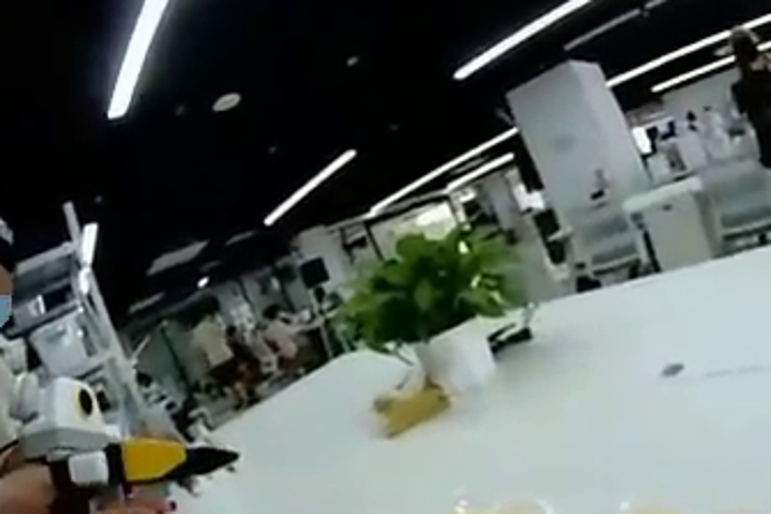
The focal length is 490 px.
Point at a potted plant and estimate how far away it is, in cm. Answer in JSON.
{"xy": [422, 298], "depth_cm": 85.4}
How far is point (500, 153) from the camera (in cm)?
568.8
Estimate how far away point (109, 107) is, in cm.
214.2
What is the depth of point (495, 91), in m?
5.568
